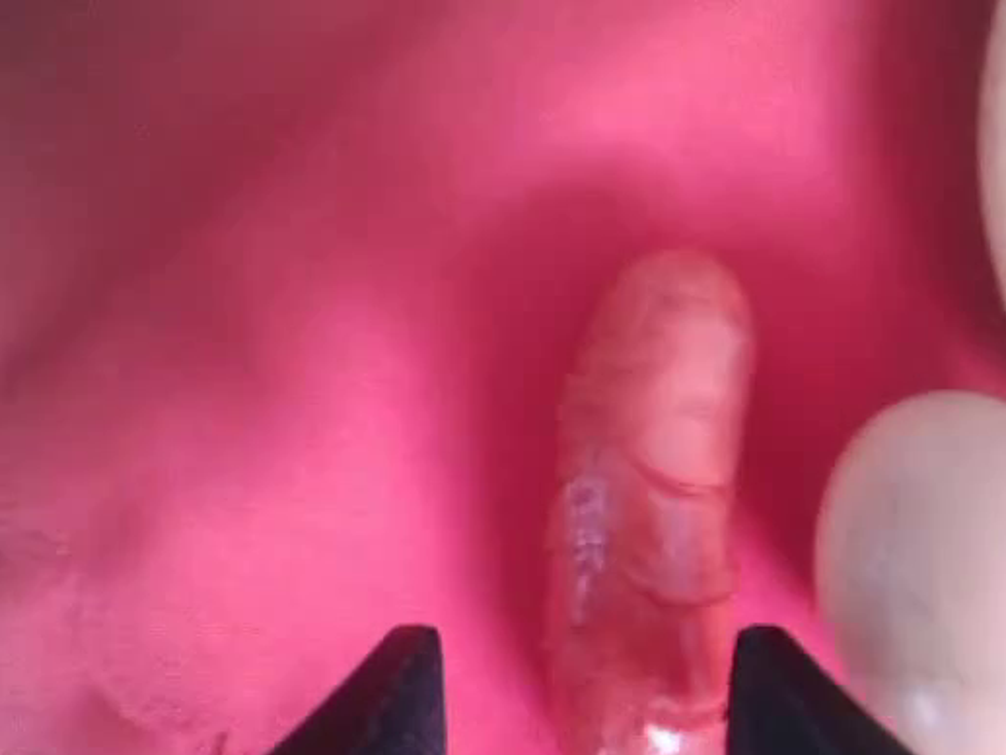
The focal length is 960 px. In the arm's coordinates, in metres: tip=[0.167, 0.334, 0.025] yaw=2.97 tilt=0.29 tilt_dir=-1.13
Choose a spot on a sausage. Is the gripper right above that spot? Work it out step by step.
Sausage: pixel (646, 487)
Spot straight below the gripper: (611, 650)
Offset right in the picture ≈ 0.004 m
Offset up in the picture ≈ 0.023 m
Picture right, in the arm's axes = (cos(yaw), sin(yaw)) = (cos(2.97), sin(2.97)) = (-0.985, 0.171)
Picture up, in the arm's axes = (-sin(yaw), cos(yaw)) = (-0.171, -0.985)
Move = offset right × picture right + offset up × picture up = 0.004 × (-0.985, 0.171) + 0.023 × (-0.171, -0.985) = (-0.008, -0.022) m
New position = tip + move = (0.167, 0.334) + (-0.008, -0.022) = (0.159, 0.312) m
Distance to move = √((-0.008)² + (-0.022)²) = 0.023 m
Lined up (within 0.02 m)? 0.023 ≥ 0.02, so no
